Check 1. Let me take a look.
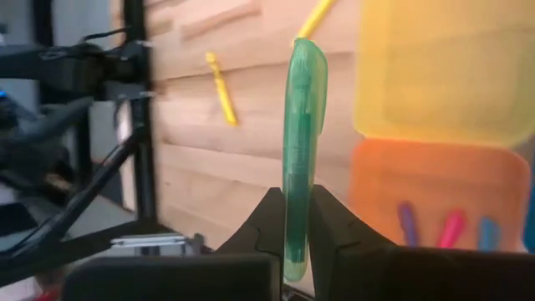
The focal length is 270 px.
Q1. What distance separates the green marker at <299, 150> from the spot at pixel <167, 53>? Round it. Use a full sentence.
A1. The 3D distance between the green marker at <299, 150> and the spot at pixel <167, 53> comes to 55 cm.

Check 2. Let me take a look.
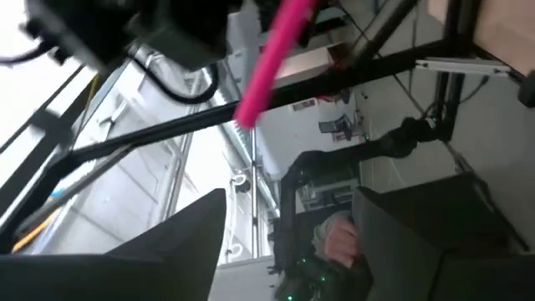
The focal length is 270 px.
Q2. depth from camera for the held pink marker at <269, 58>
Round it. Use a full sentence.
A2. The estimated depth of the held pink marker at <269, 58> from the camera is 11 cm.

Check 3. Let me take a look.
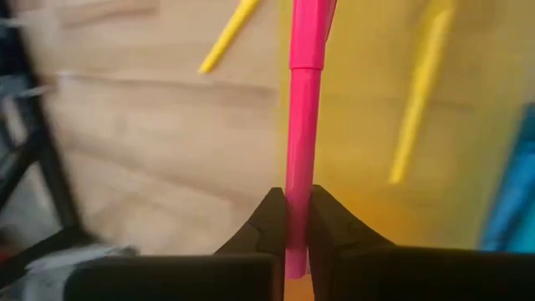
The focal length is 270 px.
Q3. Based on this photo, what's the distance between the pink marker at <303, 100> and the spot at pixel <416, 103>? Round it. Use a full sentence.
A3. Measured point to point, the pink marker at <303, 100> and the spot at pixel <416, 103> are 15 cm apart.

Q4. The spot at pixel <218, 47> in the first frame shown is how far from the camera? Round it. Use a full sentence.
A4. Seen from the camera, the spot at pixel <218, 47> in the first frame shown lies at a depth of 46 cm.

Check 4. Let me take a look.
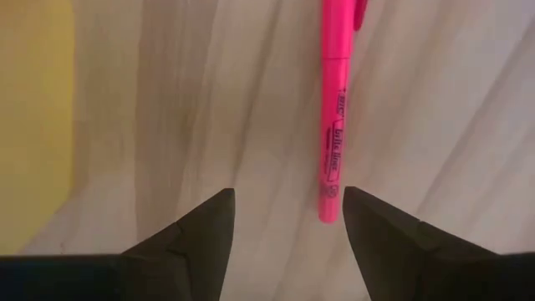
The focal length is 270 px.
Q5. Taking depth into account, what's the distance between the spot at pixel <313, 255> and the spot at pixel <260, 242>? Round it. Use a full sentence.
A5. A string stretched from the spot at pixel <313, 255> to the spot at pixel <260, 242> would measure 3 cm.

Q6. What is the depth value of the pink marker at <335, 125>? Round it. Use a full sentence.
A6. The camera is separated from the pink marker at <335, 125> by 11 cm.

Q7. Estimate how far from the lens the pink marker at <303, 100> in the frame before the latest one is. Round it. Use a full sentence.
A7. From the lens, the pink marker at <303, 100> in the frame before the latest one is about 9 cm away.

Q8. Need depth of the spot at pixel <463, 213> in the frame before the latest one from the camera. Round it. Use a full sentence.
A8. The distance from the camera to the spot at pixel <463, 213> in the frame before the latest one is 21 cm.

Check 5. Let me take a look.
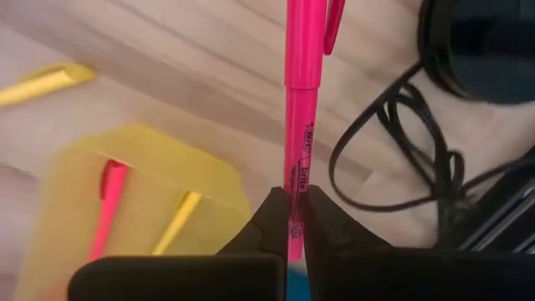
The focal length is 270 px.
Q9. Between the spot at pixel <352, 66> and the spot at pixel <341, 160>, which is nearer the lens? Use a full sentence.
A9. Of the spot at pixel <341, 160> and the spot at pixel <352, 66>, the shallower in depth is the spot at pixel <352, 66>.

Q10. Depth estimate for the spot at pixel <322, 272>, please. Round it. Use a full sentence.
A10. In this image, the depth of the spot at pixel <322, 272> is roughly 7 cm.

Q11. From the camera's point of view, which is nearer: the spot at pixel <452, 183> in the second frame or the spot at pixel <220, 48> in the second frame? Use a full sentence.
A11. The spot at pixel <452, 183> in the second frame and the spot at pixel <220, 48> in the second frame differ in depth, and the closer of them is the spot at pixel <220, 48> in the second frame.

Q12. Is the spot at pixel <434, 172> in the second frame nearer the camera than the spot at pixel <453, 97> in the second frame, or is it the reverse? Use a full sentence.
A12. Checking the spot at pixel <434, 172> in the second frame against the spot at pixel <453, 97> in the second frame, the one with less depth is the spot at pixel <453, 97> in the second frame.

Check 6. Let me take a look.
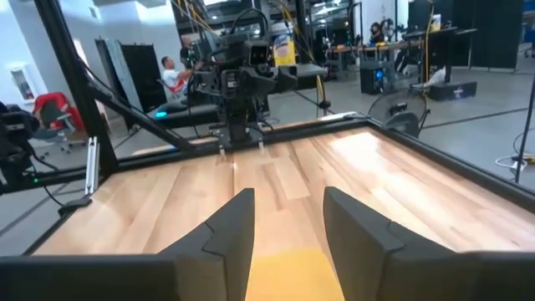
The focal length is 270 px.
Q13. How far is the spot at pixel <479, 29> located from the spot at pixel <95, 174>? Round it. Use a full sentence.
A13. The segment joining the spot at pixel <479, 29> and the spot at pixel <95, 174> has a length of 606 cm.

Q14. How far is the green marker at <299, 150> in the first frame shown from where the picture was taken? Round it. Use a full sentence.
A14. From the look of it, the green marker at <299, 150> in the first frame shown is 9 cm from the camera.

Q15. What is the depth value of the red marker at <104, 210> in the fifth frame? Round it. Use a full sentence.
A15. The camera is separated from the red marker at <104, 210> in the fifth frame by 24 cm.

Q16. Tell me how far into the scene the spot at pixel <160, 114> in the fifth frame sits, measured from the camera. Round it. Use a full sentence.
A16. From the lens, the spot at pixel <160, 114> in the fifth frame is about 21 cm away.

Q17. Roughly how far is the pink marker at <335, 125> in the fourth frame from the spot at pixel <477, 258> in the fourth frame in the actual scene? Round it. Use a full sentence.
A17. Taking depth into account, the pink marker at <335, 125> in the fourth frame and the spot at pixel <477, 258> in the fourth frame are 7 cm apart.

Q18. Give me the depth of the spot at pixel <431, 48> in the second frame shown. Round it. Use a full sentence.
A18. Along the camera's viewing axis, the spot at pixel <431, 48> in the second frame shown is 56 cm out.

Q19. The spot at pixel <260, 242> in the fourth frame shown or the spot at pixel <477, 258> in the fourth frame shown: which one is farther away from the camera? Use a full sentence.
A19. In terms of distance to the camera, between the spot at pixel <260, 242> in the fourth frame shown and the spot at pixel <477, 258> in the fourth frame shown the larger belongs to the spot at pixel <260, 242> in the fourth frame shown.

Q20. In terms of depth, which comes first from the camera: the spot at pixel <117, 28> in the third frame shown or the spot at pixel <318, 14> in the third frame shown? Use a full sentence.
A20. Between the spot at pixel <117, 28> in the third frame shown and the spot at pixel <318, 14> in the third frame shown, the one more in the foreground is the spot at pixel <318, 14> in the third frame shown.

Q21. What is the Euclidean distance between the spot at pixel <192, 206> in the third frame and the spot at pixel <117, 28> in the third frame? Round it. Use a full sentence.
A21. The actual distance between the spot at pixel <192, 206> in the third frame and the spot at pixel <117, 28> in the third frame is close to 24 cm.

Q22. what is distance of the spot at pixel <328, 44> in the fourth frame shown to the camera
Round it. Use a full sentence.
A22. Looking through the camera, the spot at pixel <328, 44> in the fourth frame shown is about 10 cm away.

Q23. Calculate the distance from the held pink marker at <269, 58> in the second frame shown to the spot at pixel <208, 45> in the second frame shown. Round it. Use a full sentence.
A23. The direct distance between the held pink marker at <269, 58> in the second frame shown and the spot at pixel <208, 45> in the second frame shown works out to 9 cm.

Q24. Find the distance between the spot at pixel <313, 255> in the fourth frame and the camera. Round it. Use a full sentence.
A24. From the look of it, the spot at pixel <313, 255> in the fourth frame is 15 cm from the camera.

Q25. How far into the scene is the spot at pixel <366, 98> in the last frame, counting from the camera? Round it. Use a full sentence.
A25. The spot at pixel <366, 98> in the last frame lies at roughly 484 cm from the camera.

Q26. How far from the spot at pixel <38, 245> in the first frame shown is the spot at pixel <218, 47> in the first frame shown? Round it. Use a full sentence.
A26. The straight-line distance between the spot at pixel <218, 47> in the first frame shown and the spot at pixel <38, 245> in the first frame shown is 48 cm.

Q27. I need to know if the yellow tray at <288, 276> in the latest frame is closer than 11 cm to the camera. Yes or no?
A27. no

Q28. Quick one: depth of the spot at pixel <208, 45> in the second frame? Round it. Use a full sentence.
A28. From where the picture was taken, the spot at pixel <208, 45> in the second frame is about 18 cm away.

